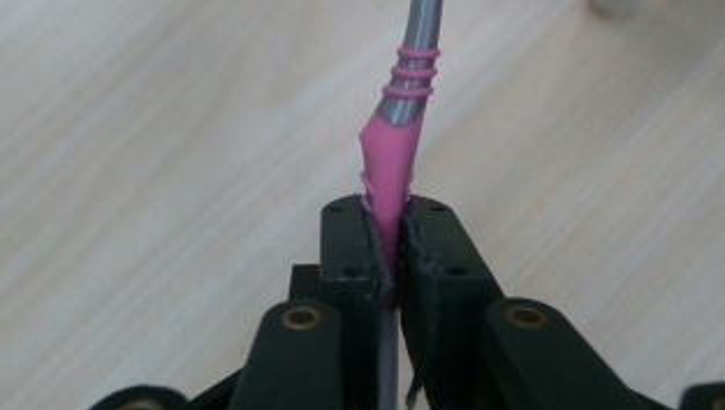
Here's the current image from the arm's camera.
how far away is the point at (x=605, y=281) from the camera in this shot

0.173 m.

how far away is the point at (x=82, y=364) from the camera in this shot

0.167 m.

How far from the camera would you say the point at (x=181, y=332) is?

0.170 m.

